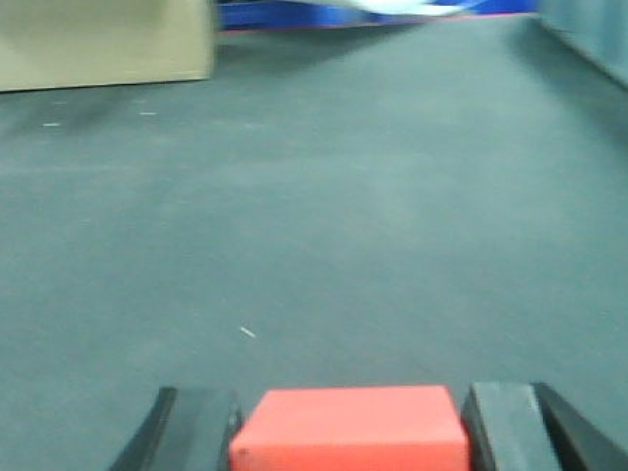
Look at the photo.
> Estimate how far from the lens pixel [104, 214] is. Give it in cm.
81.0 cm
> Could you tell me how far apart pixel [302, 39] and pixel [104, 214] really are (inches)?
29.0 in
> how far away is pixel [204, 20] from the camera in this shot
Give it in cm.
125.3 cm
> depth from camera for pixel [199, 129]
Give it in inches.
40.3 in
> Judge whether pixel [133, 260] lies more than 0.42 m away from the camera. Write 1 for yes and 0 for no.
1
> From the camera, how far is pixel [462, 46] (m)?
1.260 m
